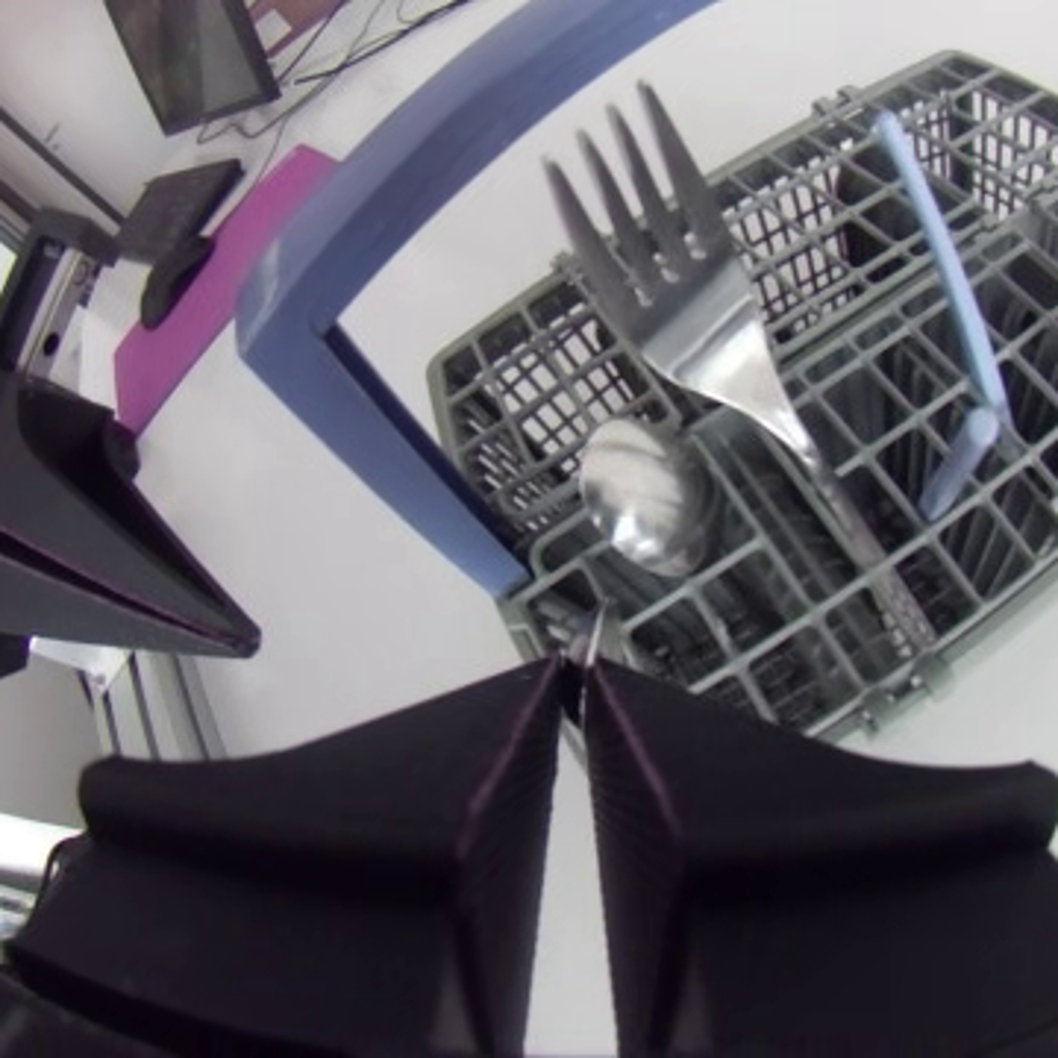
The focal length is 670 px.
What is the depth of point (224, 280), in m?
0.59
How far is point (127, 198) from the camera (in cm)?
328.0
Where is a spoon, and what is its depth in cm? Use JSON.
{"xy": [645, 498], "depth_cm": 12.4}
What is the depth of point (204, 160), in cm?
91.3
